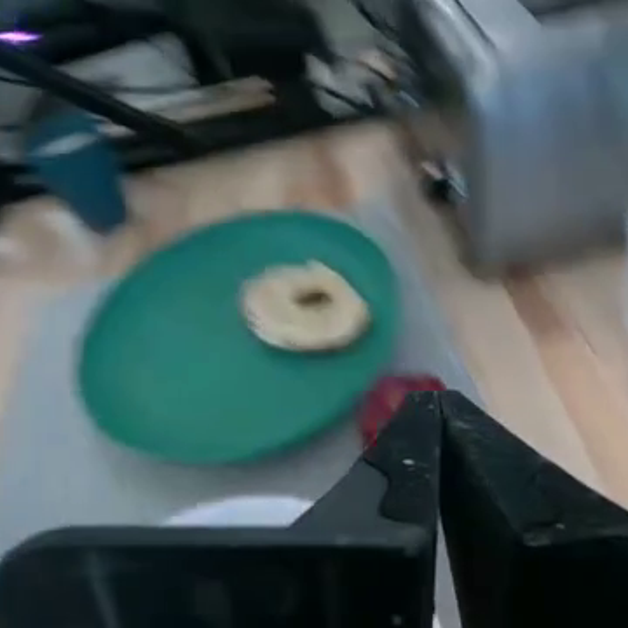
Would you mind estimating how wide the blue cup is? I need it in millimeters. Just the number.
73

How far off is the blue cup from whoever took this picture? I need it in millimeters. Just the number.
539

